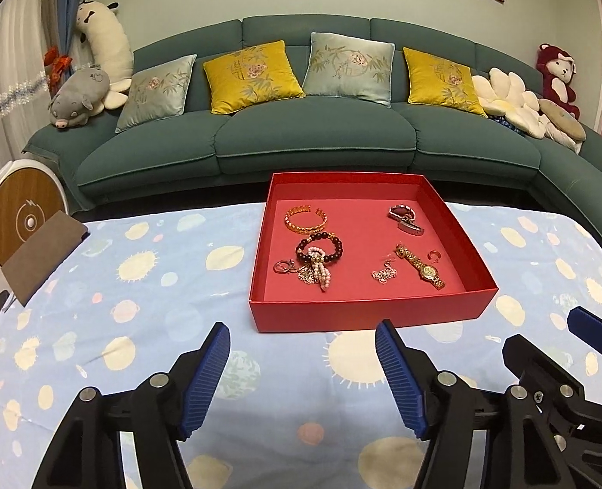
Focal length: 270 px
Give the depth of the spot at pixel (x=105, y=337) relative to the camera. I need it in m. Number only. -> 0.234
Give the depth of the spot at pixel (x=447, y=179) relative to the camera. I need it in m. Number only. -> 0.943
Give the depth of the spot at pixel (x=351, y=478) relative to the camera. I need it in m. Number only. -> 0.138
Give the depth of the spot at pixel (x=332, y=345) relative to the camera. I need it in m. Number only. -> 0.232
Give the depth of the spot at pixel (x=209, y=243) relative to the camera. I need it in m. Number only. -> 0.352
